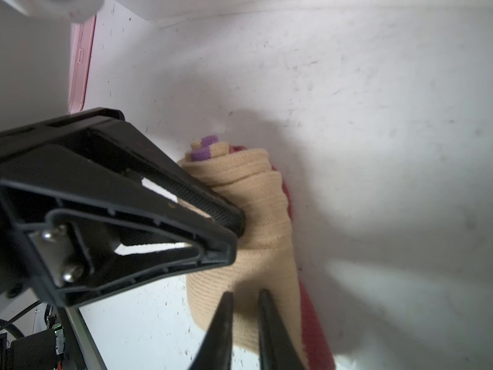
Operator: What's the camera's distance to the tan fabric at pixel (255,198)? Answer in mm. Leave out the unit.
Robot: 96
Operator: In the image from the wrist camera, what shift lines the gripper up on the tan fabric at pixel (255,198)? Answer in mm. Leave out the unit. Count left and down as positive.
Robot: -6, -38
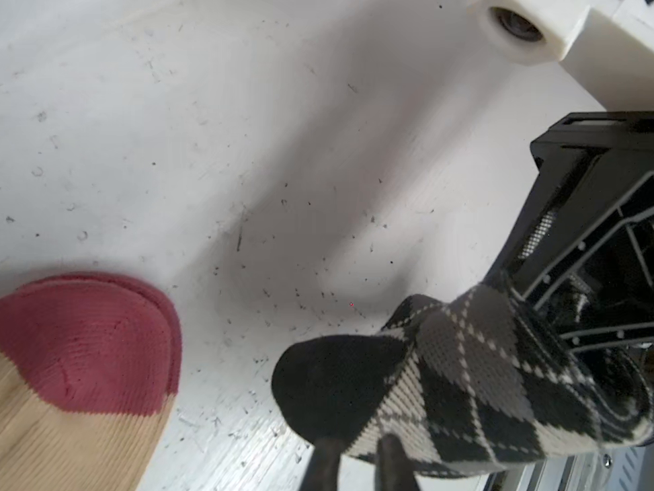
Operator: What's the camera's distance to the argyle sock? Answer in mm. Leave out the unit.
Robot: 131
